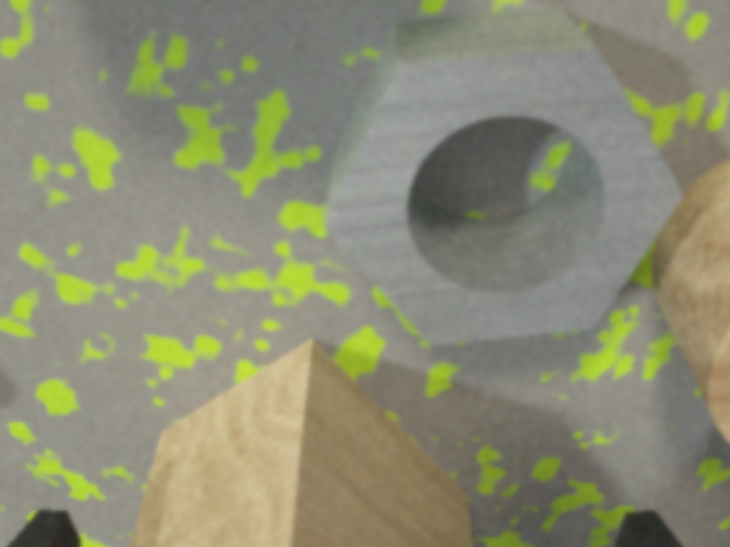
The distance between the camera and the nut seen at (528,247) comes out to 10.7 cm.
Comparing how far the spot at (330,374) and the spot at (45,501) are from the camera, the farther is the spot at (45,501).
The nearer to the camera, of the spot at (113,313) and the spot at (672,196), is the spot at (672,196).
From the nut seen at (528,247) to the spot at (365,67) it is 3.3 cm.
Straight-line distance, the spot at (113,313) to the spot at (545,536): 9.9 cm.
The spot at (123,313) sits 12.7 cm from the camera.
